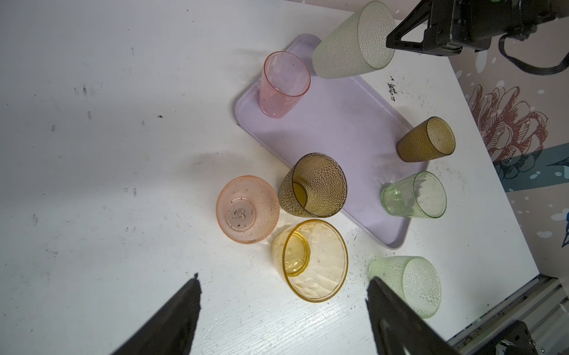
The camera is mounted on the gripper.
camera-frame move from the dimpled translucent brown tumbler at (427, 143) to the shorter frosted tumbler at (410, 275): 0.079 metres to the left, 0.189 metres down and 0.074 metres back
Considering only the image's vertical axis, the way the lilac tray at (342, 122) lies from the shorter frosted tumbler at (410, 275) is up.
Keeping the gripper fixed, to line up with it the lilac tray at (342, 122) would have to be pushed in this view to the left.
